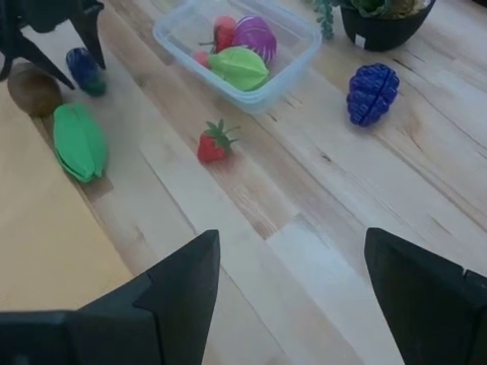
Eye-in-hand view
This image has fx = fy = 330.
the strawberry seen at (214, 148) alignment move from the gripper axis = Left 58 millimetres, down 26 millimetres
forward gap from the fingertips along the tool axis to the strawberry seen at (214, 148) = 222 millimetres
